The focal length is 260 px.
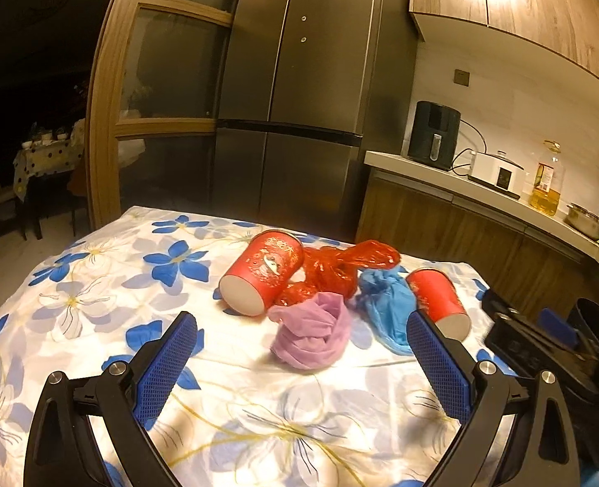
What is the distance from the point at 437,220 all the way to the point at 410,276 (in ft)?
2.023

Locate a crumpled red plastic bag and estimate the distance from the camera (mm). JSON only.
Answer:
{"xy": [336, 270], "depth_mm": 253}

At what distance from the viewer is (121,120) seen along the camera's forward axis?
0.747 metres

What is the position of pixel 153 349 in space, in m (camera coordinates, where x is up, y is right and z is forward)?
(-0.038, -0.053, 0.077)

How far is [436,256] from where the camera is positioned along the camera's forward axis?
816mm

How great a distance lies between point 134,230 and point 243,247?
19.5 cm

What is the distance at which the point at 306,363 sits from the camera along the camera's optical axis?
0.188 metres

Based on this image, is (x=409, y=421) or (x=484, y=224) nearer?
(x=409, y=421)

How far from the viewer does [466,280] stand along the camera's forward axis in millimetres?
421

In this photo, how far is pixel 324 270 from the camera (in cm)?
25.6

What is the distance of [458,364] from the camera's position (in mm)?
67

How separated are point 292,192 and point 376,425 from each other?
2.791 feet

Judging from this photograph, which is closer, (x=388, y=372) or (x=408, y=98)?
(x=388, y=372)

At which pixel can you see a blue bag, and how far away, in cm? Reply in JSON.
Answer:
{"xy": [386, 305], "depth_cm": 25.0}

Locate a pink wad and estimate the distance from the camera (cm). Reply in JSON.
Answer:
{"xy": [311, 336], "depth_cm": 19.4}

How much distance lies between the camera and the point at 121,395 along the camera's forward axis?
0.050 meters

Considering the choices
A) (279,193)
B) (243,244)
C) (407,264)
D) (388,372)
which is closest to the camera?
(388,372)

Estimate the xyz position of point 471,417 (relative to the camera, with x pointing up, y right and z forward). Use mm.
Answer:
(-46, 45, 44)

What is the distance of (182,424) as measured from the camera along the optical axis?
0.127m

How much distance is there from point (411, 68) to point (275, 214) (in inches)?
40.78
